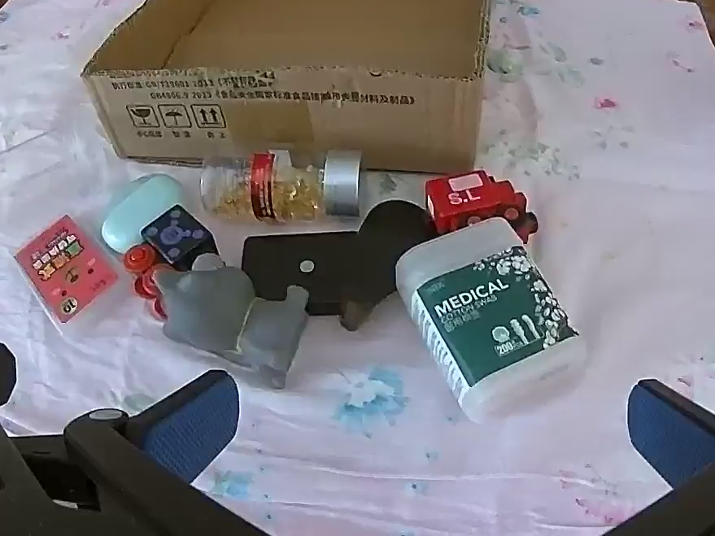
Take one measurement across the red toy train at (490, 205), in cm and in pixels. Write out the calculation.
True span ≈ 5.4 cm
Endpoints: (427, 198), (526, 209)
Apparent span = √((526 - 427)² + (209 - 198)²) = 100 px
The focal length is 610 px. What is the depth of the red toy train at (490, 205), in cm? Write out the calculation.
Depth = focal length × true span / apparent span = 610 × 5.4 / 100 = 32.9 cm
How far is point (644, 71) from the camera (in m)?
0.45
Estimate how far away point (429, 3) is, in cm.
48.6
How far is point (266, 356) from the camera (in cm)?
26.6
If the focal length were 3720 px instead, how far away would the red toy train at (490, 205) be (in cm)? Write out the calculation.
Depth = focal length × true span / apparent span = 3720 × 5.4 / 100 = 200.9 cm
